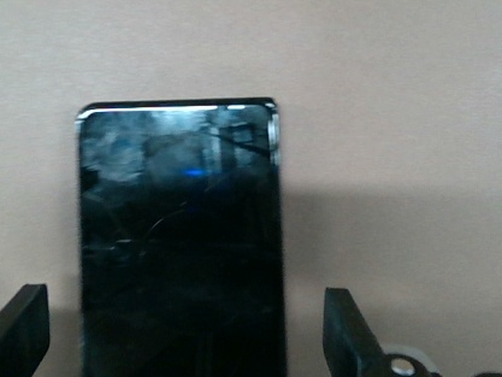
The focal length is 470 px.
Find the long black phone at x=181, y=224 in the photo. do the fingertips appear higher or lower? lower
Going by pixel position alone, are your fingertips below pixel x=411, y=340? no
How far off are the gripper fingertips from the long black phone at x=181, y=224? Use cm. 2.9 centimetres
